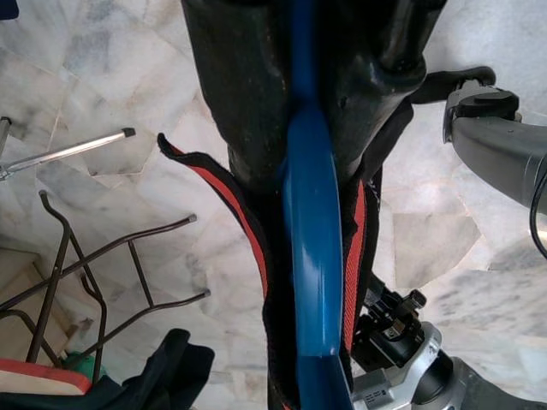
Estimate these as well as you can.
In camera coordinates, the surface at [372, 346] has a depth of thirteen inches.
Between the surface at [386, 384] and the surface at [80, 173], the nearer to the camera turns out to be the surface at [386, 384].
The surface at [371, 313] sits thirteen inches from the camera.
Subtracting the depth of the surface at [474, 69] from that of the surface at [491, 282] gives fifteen inches.
distance from the surface at [371, 313] to the surface at [372, 346] is roughly one inch
From the lens, the surface at [107, 194] is about forty-two inches away.
